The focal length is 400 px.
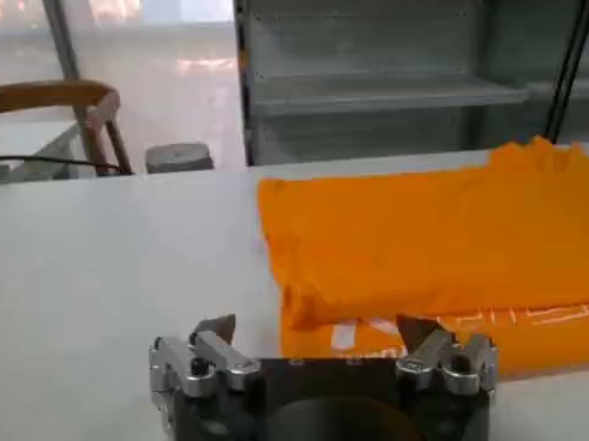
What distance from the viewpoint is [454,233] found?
38.0cm

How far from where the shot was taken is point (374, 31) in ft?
4.813

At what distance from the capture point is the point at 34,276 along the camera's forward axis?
33.4cm

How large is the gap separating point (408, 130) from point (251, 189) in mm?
1317

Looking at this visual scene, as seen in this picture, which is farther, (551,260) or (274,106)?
(274,106)

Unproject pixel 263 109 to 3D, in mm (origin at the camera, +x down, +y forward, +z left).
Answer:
(-336, 1204, 95)

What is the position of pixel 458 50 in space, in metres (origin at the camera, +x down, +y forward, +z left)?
(-0.662, 1.543, -0.641)

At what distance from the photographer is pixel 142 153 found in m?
1.794

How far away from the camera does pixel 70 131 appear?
2.520ft

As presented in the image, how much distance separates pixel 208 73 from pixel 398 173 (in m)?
1.378

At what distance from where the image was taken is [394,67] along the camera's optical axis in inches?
60.65

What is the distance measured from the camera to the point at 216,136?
1.792 m

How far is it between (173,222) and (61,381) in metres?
0.204

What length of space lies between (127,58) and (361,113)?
38.68 inches

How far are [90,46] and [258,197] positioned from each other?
153.2cm

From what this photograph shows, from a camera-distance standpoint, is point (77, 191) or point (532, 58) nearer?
point (77, 191)

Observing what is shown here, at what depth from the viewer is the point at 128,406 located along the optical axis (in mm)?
220

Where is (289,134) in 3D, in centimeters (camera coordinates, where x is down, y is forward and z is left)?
(-34.3, 159.2, 1.9)

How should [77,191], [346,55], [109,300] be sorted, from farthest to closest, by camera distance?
[346,55], [77,191], [109,300]

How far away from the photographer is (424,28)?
58.45 inches

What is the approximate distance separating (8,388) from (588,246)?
456 mm

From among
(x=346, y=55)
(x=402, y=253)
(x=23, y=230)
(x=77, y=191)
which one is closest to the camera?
(x=402, y=253)

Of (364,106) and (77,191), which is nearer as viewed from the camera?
(77,191)
